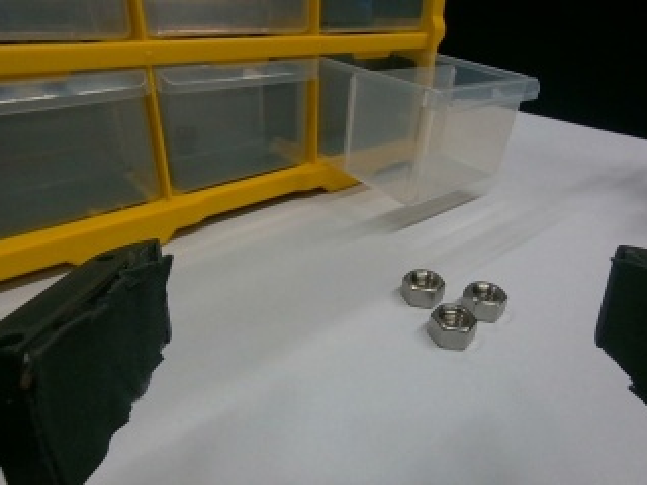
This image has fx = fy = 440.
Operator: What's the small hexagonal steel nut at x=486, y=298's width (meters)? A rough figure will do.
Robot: Best guess: 0.02 m.
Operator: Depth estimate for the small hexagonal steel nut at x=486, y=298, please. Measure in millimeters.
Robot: That's 243 mm.
